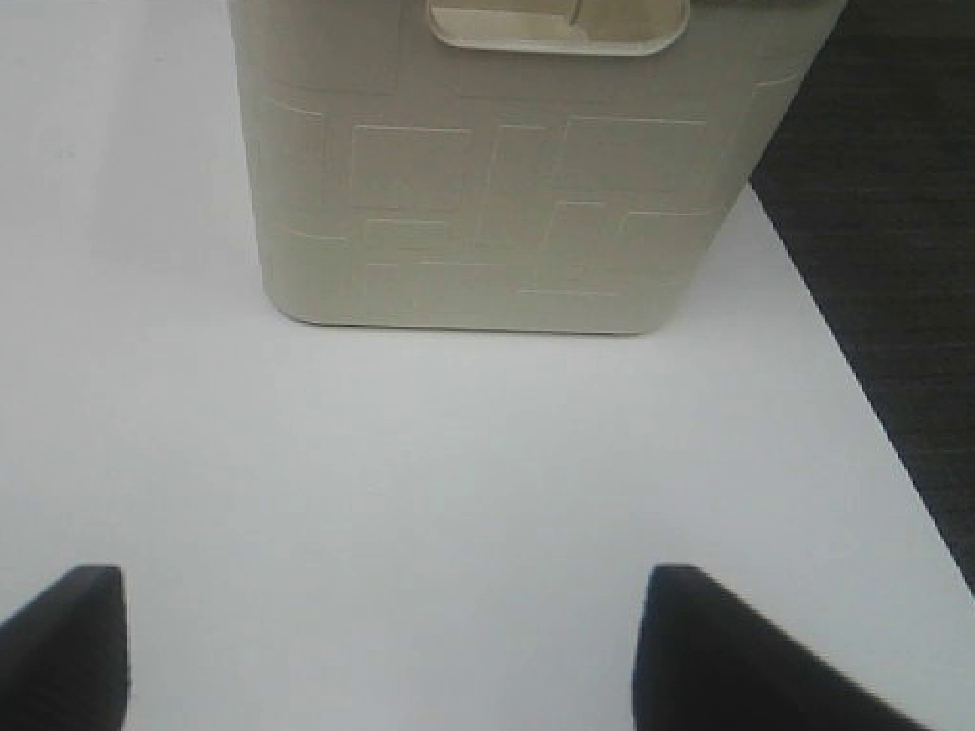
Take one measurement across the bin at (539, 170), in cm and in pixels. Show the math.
Real size ≈ 18.4 cm
Opposite edges: (245, 146), (766, 146)
Apparent size = 766 − 245 = 521 px
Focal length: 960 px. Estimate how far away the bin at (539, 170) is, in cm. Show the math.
Distance = focal length × real size ÷ apparent size = 960 × 18.4 ÷ 521 = 33.9 cm
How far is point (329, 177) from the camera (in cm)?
34.5
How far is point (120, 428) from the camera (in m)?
0.38
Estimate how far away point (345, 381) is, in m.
0.41
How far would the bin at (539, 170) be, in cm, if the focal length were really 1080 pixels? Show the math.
Distance = focal length × real size ÷ apparent size = 1080 × 18.4 ÷ 521 = 38.1 cm
